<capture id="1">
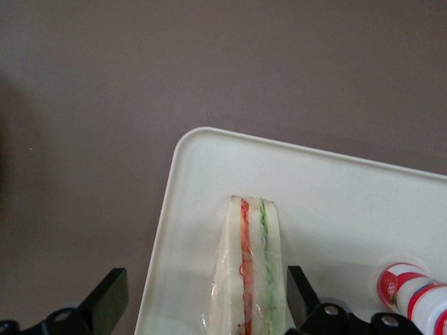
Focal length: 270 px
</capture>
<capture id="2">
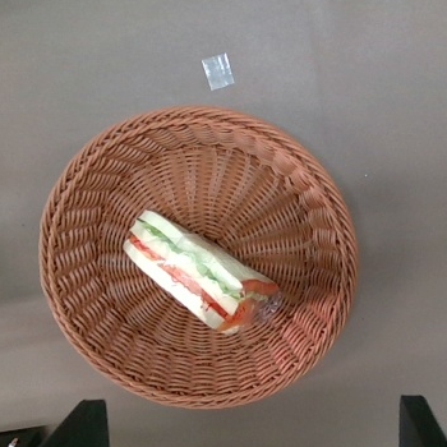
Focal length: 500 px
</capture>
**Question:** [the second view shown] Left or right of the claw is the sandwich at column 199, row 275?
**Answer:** Left

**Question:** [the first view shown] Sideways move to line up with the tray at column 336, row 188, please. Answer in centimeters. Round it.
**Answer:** 13cm to the right

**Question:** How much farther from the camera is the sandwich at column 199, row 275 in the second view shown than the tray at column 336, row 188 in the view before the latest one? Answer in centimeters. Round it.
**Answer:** 14cm

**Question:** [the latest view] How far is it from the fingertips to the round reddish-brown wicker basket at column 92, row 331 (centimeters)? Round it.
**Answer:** 38cm

